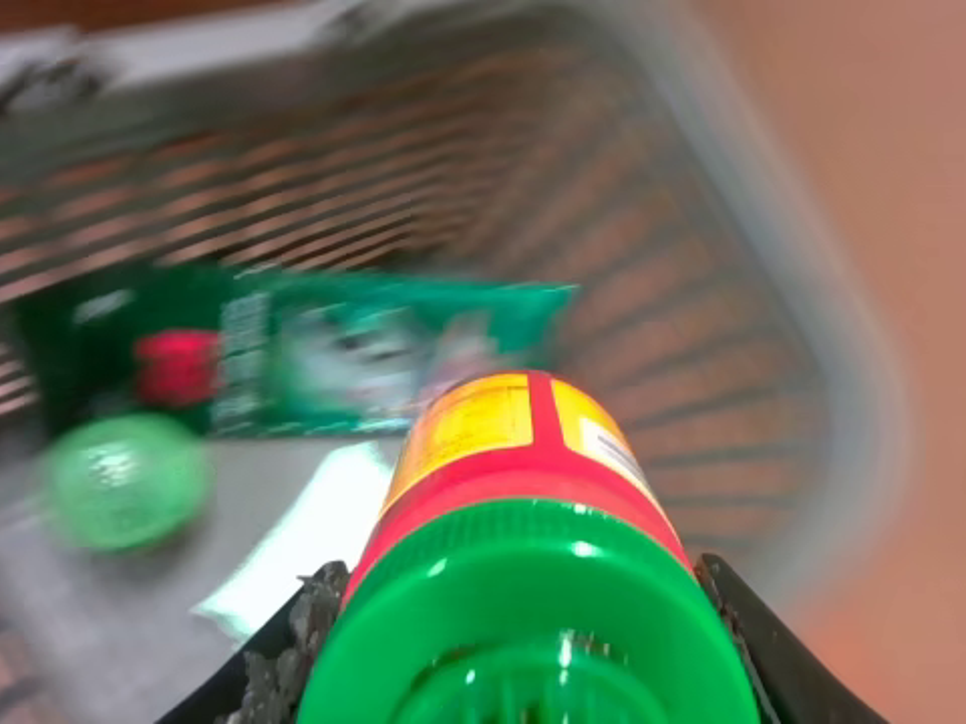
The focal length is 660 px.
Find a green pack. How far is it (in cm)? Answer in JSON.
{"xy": [260, 352], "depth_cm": 36.0}
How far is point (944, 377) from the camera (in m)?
0.472
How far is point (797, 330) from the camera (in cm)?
32.1
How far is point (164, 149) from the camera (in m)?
0.244
